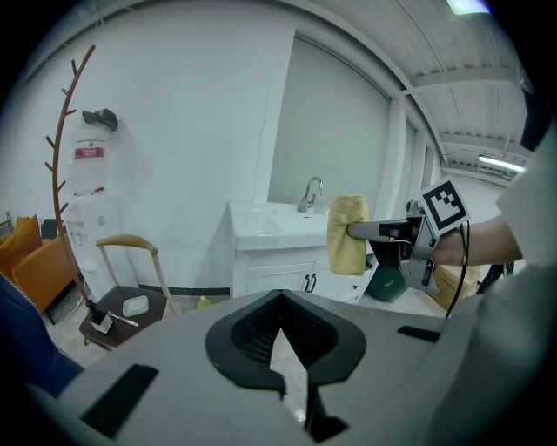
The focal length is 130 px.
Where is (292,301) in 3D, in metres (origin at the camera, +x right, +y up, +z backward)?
(0.010, -0.058, -0.088)

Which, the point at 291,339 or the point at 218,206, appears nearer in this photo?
the point at 291,339

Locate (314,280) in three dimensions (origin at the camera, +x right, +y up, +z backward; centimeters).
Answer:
(16.8, -26.9, -57.5)

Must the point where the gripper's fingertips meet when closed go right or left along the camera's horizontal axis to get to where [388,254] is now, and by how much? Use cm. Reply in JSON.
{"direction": "right", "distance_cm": 18.6}

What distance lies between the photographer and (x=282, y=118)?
871mm

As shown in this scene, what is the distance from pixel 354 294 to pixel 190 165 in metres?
1.43

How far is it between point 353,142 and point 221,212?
1428mm

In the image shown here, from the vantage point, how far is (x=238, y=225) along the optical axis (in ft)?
1.48

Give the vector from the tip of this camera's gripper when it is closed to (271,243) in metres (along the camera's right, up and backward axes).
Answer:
(-0.031, -0.009, -0.295)

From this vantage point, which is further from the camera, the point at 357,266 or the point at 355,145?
the point at 355,145

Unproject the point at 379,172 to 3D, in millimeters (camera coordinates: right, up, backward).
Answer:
(1319, 662, -1403)

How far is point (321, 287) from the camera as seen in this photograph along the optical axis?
0.65m

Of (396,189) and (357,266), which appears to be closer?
(357,266)

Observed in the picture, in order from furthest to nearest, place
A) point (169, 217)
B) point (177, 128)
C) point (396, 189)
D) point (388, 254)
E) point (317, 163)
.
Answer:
point (396, 189)
point (317, 163)
point (169, 217)
point (177, 128)
point (388, 254)

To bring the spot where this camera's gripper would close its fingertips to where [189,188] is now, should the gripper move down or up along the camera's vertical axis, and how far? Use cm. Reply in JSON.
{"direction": "up", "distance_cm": 27.0}

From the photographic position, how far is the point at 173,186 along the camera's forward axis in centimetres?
66.8

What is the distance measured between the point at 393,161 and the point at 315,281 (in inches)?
73.95

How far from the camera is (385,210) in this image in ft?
4.73

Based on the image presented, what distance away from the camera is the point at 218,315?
6.6 centimetres

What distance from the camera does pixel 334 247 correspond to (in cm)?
23.8

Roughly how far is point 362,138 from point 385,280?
1.58 metres

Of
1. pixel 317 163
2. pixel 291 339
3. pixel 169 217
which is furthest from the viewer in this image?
pixel 317 163

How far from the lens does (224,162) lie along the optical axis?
729 mm

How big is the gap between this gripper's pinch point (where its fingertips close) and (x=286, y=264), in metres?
0.41

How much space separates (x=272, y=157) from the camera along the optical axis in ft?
2.65

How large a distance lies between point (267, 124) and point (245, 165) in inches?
12.32

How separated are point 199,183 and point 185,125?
14.77 inches
